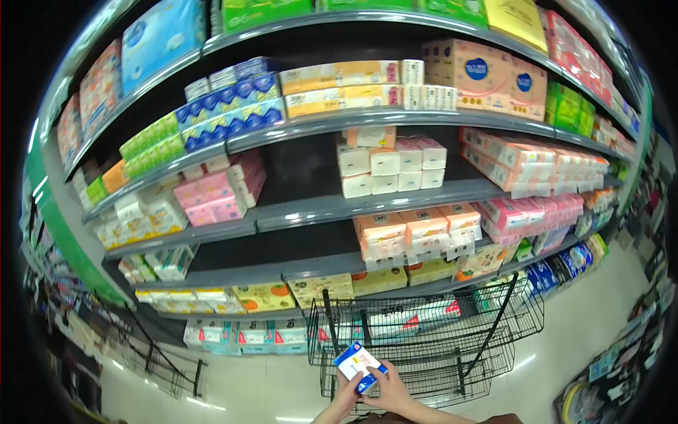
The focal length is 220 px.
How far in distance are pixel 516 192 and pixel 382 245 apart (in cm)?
58.2

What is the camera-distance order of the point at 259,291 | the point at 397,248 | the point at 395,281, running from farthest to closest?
the point at 395,281
the point at 259,291
the point at 397,248

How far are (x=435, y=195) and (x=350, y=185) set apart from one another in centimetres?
33.5

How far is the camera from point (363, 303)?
148.8 cm

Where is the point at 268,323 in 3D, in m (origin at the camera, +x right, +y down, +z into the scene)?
(-0.628, 0.740, 1.472)

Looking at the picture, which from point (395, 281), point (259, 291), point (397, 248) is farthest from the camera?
point (395, 281)

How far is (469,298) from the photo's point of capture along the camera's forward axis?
1.61 m

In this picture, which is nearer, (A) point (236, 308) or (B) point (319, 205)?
(B) point (319, 205)

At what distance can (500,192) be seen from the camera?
34.68 inches

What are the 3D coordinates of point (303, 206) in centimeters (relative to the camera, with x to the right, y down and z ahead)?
(-15.4, -7.1, 70.7)

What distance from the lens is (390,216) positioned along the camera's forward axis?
2.729 feet

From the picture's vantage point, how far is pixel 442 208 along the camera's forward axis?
83.6 centimetres

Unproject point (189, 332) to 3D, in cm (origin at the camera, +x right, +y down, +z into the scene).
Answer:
(-139.7, 90.9, 133.9)

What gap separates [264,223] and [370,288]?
673 millimetres

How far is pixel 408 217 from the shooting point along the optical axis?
83.3 centimetres

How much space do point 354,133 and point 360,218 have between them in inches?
13.04

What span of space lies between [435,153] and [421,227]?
278 millimetres

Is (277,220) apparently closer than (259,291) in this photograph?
Yes

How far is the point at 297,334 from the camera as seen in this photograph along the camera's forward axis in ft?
4.71

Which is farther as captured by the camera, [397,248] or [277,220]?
[397,248]

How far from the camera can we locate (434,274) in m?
1.15

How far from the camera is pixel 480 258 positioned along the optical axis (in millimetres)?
1093

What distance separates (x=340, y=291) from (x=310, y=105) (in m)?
0.83
